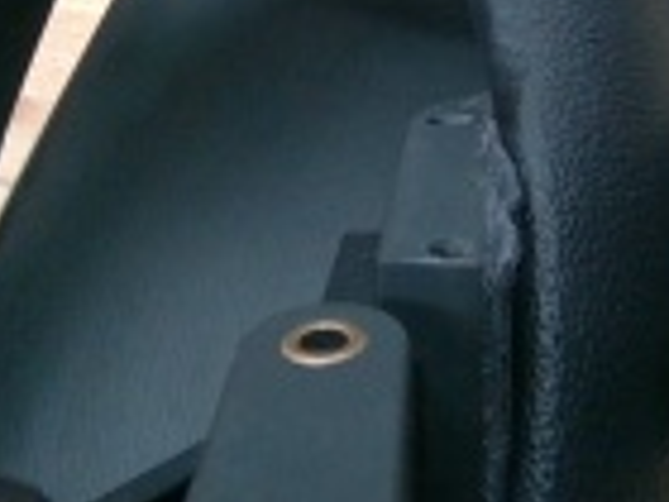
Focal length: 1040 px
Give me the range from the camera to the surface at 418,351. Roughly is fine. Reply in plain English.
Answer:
Seen from the camera, the surface at 418,351 lies at a depth of 8 centimeters.
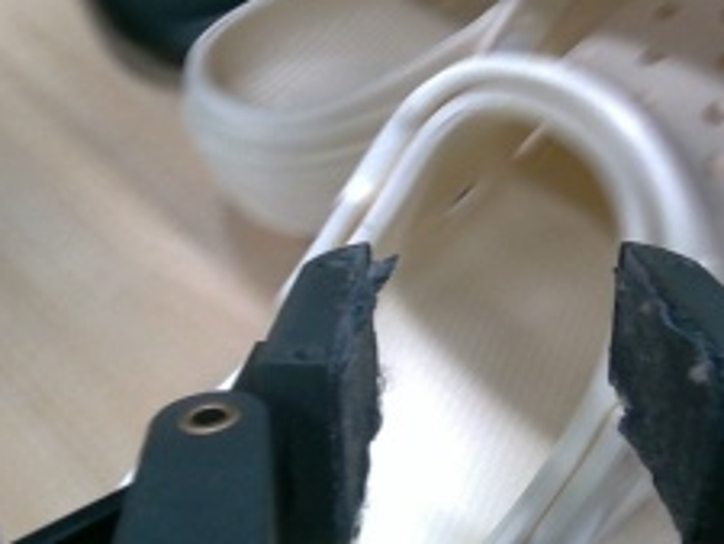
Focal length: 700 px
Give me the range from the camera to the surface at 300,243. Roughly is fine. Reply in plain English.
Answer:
Seen from the camera, the surface at 300,243 lies at a depth of 27 centimeters.
